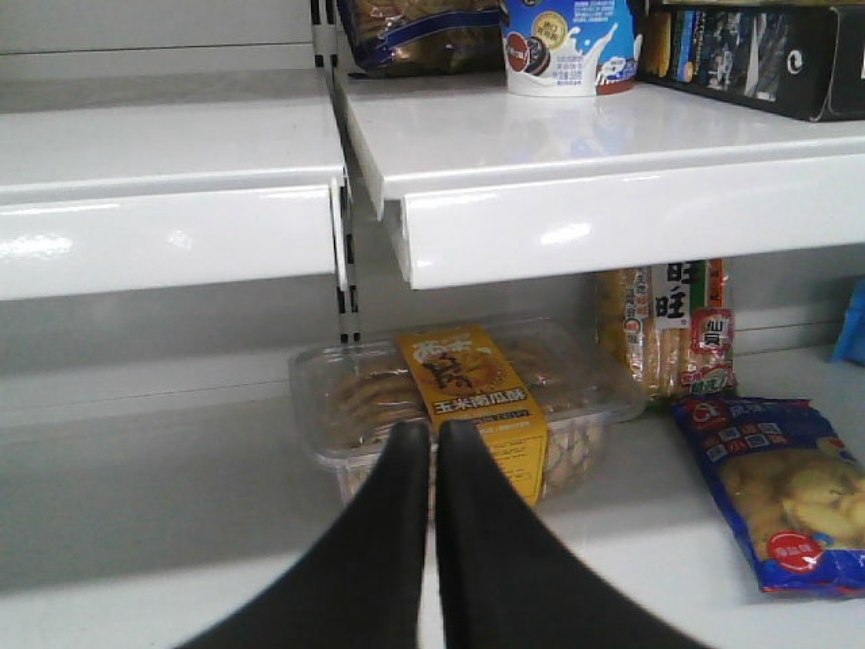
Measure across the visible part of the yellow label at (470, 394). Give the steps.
True span ≈ 15.1 cm
Edge pixels: (428, 333), (540, 493)
Span in the image = sqrt((540 - 428)^2 + (493 - 333)^2) = 195 px
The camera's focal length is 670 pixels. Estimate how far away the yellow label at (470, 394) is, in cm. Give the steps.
Distance from the camera = focal length * true span / span in the image = 670 * 15.1 / 195 = 51.9 cm
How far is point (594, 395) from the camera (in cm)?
47.0
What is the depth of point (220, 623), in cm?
6.2
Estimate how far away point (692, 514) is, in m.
0.480
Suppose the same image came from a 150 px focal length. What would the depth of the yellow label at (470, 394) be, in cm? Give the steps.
Distance from the camera = focal length * true span / span in the image = 150 * 15.1 / 195 = 11.6 cm
